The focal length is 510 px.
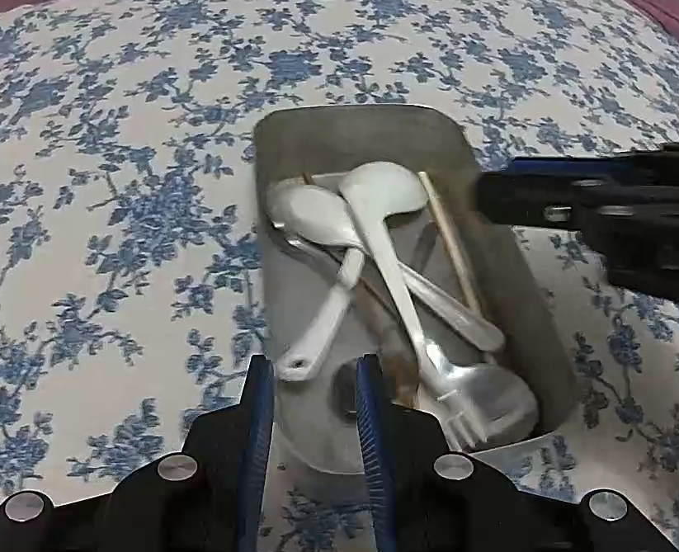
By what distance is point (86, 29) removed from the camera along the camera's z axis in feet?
1.526

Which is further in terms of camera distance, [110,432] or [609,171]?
[110,432]

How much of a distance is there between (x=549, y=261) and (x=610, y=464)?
132mm

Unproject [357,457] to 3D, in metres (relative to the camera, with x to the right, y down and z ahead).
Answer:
(0.009, 0.082, 0.220)

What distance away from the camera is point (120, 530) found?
0.215 ft

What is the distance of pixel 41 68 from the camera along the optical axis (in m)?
0.412

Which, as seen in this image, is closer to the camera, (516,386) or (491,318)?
(516,386)

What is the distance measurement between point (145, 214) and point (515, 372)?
0.234 meters

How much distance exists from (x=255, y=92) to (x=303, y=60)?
0.067 metres

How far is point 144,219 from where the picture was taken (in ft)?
0.983

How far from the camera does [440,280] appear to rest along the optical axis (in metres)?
0.283

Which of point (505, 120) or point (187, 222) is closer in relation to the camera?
point (187, 222)

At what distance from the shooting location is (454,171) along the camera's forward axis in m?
0.299

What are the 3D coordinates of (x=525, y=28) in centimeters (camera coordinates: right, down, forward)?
(22.5, -28.8, 52.0)

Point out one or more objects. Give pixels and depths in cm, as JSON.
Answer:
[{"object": "blue-flowered tablecloth", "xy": [28, 195], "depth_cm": 30.5}, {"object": "metal fork", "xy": [450, 403], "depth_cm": 22.8}, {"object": "grey metal tray", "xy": [292, 146], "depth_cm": 30.3}, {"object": "pale chopstick", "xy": [449, 237], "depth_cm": 29.7}]

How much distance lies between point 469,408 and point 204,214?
0.192m

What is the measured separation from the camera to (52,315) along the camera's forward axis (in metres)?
0.251

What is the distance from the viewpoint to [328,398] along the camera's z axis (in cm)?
23.6
